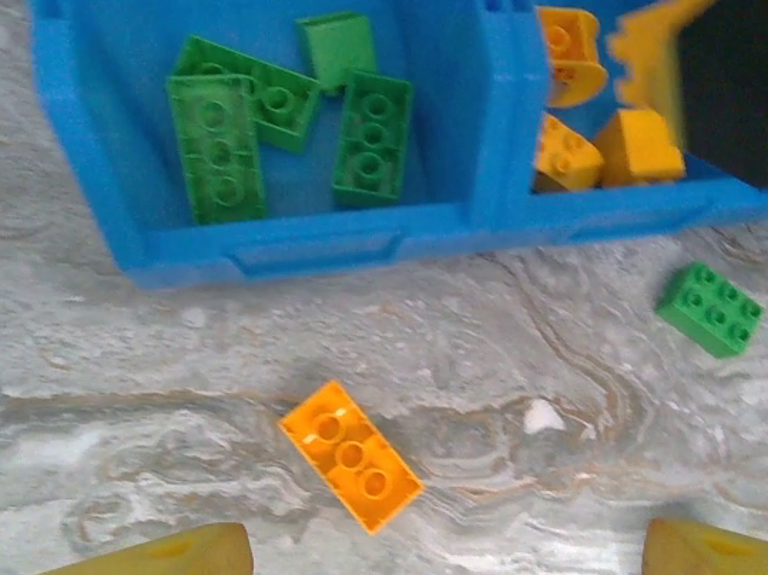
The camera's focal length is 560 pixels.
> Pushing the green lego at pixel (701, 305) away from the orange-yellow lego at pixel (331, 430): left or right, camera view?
right
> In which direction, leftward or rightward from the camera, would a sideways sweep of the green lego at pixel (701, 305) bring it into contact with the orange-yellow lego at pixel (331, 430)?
leftward
